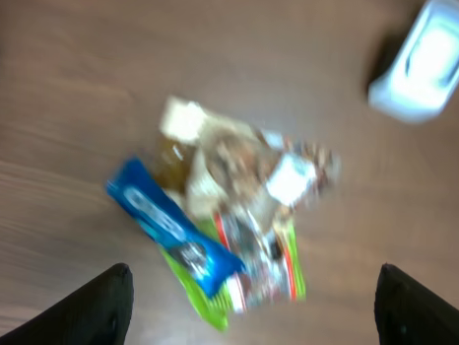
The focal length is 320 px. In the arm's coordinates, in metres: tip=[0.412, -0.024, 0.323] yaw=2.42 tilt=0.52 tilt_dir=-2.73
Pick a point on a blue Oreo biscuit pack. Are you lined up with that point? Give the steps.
Blue Oreo biscuit pack: at (202, 255)
Going straight down, the gripper lands at: (191, 199)
Offset right in the image ≈ 0.010 m
Offset up in the image ≈ -0.059 m
Image right, in the arm's axes = (cos(yaw), sin(yaw)) = (cos(2.42), sin(2.42)) = (-0.751, 0.661)
Image up, in the arm's axes = (-sin(yaw), cos(yaw)) = (-0.661, -0.751)
Move = offset right × image right + offset up × image up = 0.010 × (-0.751, 0.661) + (-0.059) × (-0.661, -0.751) = (0.031, 0.051) m
Goal = tip + move = (0.412, -0.024) + (0.031, 0.051) = (0.443, 0.027) m
Distance to move = √(0.031² + 0.051²) = 0.060 m
Lined up (within 0.02 m)? 0.060 ≥ 0.02, so no
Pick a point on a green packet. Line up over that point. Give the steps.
Green packet: at (270, 284)
Going straight down, the gripper lands at: (191, 199)
Offset right in the image ≈ 0.101 m
Offset up in the image ≈ -0.110 m
Image right, in the arm's axes = (cos(yaw), sin(yaw)) = (cos(2.42), sin(2.42)) = (-0.751, 0.661)
Image up, in the arm's axes = (-sin(yaw), cos(yaw)) = (-0.661, -0.751)
Move = offset right × image right + offset up × image up = 0.101 × (-0.751, 0.661) + (-0.110) × (-0.661, -0.751) = (-0.003, 0.149) m
Goal = tip + move = (0.412, -0.024) + (-0.003, 0.149) = (0.409, 0.125) m
Distance to move = √((-0.003)² + 0.149²) = 0.149 m
Lined up to begin with (within 0.02 m)? 0.149 ≥ 0.02, so no
